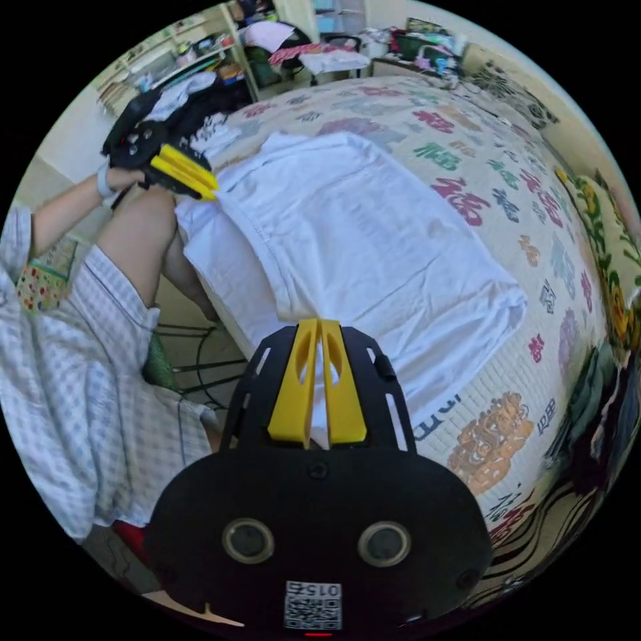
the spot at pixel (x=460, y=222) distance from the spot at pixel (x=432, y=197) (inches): 2.7
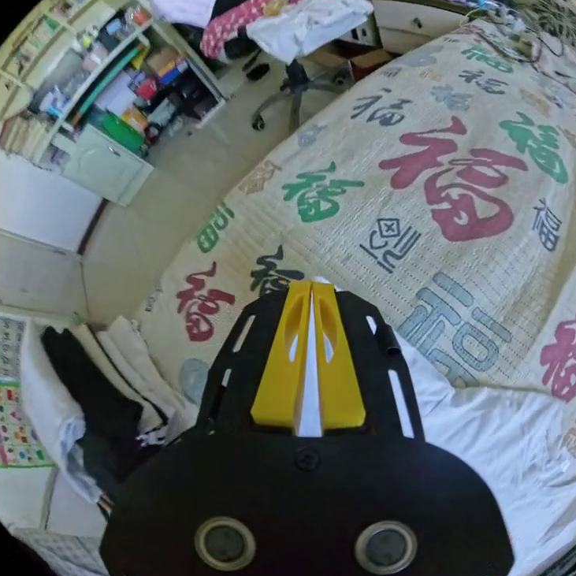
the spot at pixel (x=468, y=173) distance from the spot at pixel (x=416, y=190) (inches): 3.5
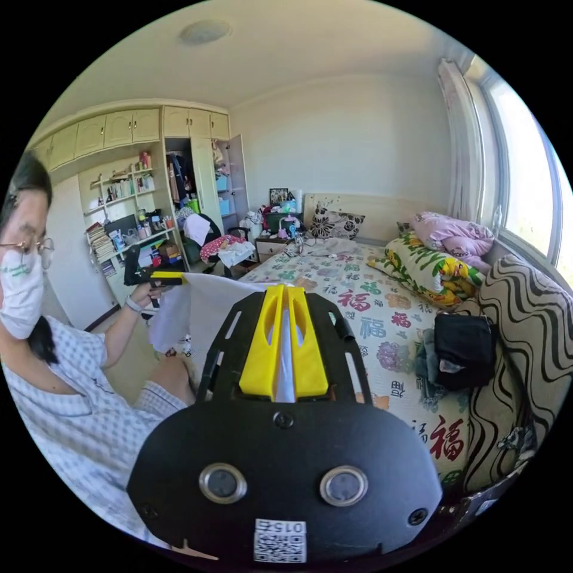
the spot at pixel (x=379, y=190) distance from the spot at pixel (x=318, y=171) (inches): 38.6
